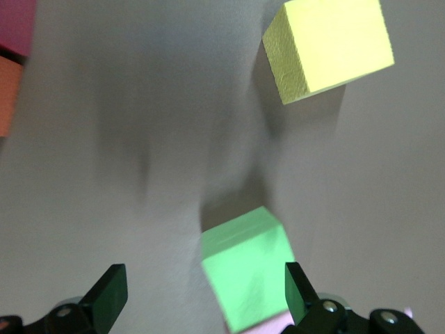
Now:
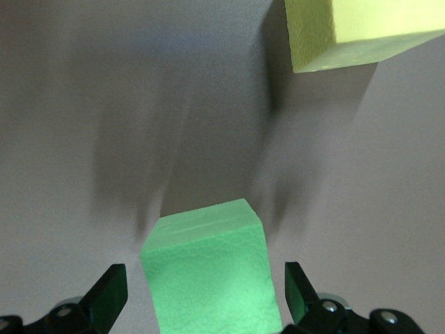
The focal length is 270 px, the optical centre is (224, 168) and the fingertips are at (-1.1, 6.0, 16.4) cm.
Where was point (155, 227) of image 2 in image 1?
[202, 241]
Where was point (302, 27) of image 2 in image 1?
[283, 74]
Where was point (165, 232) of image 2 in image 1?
[212, 243]
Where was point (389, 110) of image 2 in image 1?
[361, 118]
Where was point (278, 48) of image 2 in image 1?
[268, 87]
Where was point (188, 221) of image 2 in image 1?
[226, 232]
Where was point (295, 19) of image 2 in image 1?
[277, 67]
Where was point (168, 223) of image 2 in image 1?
[212, 236]
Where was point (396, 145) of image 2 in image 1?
[371, 144]
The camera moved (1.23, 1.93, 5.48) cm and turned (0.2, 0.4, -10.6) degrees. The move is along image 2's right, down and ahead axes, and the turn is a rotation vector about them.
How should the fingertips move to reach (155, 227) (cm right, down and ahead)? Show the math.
Same point in image 1: (202, 241)
Lens distortion: small
Corrected for the turn = (202, 241) rotated by (-0.2, -0.4, 10.6) degrees = (187, 237)
Disparity in x = 187 - 155 = 32 px
Pixels from centre = 187 - 224 = -37 px
Depth = (focal length * move right - pixels from centre * move ahead) / disparity = (270 * 1.23 - (-37) * 5.48) / 32 = (332.1 - (-202.76)) / 32 = 534.86 / 32 = 16.7 cm
Right of the camera = (x - centre x) * depth / focal length = (155 - 224) * 16.7 / 270 = -4.3 cm
Down from the camera = (y - centre y) * depth / focal length = (227 - 168) * 16.7 / 270 = 3.6 cm
Offset = (right, down, depth) - fingertips = (-4.3, 3.6, 16.7) - (-1.1, 6.0, 16.4) = (-3.2, -2.4, 0.3) cm
Between the fingers? no
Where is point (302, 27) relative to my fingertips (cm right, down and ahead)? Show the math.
Same point in image 1: (283, 74)
Lens distortion: small
Corrected for the turn = (283, 74) rotated by (-0.2, -0.4, 10.6) degrees = (297, 87)
Disparity in y = 87 - 27 = 60 px
Pixels from centre = 87 - 168 = -81 px
Depth = (focal length * move down - pixels from centre * move ahead) / disparity = (270 * 1.93 - (-81) * 5.48) / 60 = (521.1 - (-443.88)) / 60 = 964.98 / 60 = 16.1 cm
Right of the camera = (x - centre x) * depth / focal length = (302 - 224) * 16.1 / 270 = 4.7 cm
Down from the camera = (y - centre y) * depth / focal length = (27 - 168) * 16.1 / 270 = -8.4 cm
Offset = (right, down, depth) - fingertips = (4.7, -8.4, 16.1) - (-1.1, 6.0, 16.4) = (5.8, -14.4, -0.3) cm
Between the fingers? no
